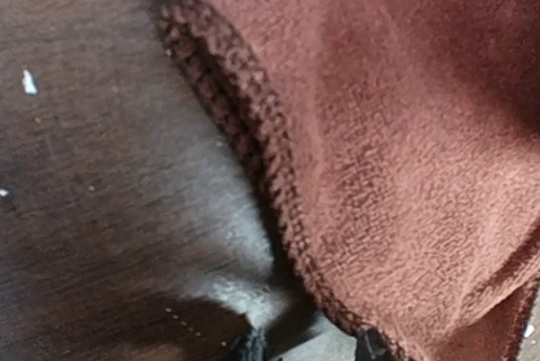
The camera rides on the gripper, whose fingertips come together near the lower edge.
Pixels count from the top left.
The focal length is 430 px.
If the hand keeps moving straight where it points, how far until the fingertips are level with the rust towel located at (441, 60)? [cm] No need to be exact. Roughly 4 cm
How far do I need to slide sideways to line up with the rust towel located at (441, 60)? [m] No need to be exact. 0.03 m right
